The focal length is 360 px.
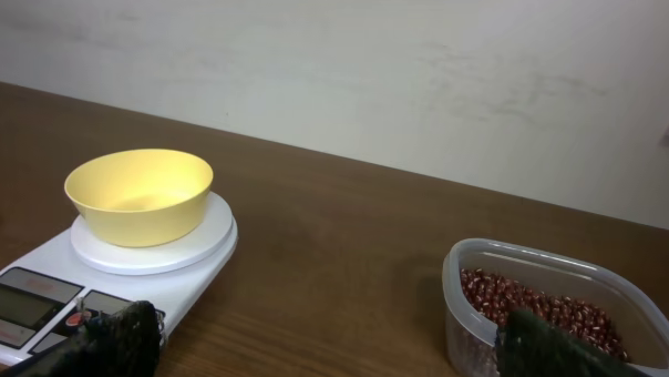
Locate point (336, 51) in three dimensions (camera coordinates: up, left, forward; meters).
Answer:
(0.216, -0.003, 0.570)

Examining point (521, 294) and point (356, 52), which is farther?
point (356, 52)

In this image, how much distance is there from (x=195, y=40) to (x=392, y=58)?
13.37 inches

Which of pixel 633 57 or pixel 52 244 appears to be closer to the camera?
pixel 52 244

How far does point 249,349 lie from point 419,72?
45.4 cm

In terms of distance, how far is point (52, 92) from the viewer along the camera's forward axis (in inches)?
29.02

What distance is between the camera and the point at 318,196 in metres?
0.507

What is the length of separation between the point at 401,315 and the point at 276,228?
17.5 cm

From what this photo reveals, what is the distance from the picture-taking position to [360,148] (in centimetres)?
62.9

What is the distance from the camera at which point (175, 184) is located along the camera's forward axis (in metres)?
0.376

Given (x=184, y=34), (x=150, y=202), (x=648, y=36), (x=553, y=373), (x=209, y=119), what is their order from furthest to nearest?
(x=209, y=119), (x=184, y=34), (x=648, y=36), (x=150, y=202), (x=553, y=373)

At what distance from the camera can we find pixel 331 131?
628mm

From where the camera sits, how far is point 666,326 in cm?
25.8

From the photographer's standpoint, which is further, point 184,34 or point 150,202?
point 184,34

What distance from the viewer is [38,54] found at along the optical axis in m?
0.706

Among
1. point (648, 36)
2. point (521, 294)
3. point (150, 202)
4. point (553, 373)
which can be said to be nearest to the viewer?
point (553, 373)

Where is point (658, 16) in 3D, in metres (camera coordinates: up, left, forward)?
(0.219, -0.411, 0.456)

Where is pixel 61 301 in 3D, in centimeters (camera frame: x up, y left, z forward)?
(-8.6, 20.9, 27.1)

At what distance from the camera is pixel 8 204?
0.399m

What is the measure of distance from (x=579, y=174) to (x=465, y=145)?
0.589 ft

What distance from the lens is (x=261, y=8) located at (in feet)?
1.867

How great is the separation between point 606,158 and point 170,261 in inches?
23.97

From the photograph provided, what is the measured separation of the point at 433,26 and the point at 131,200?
0.456m
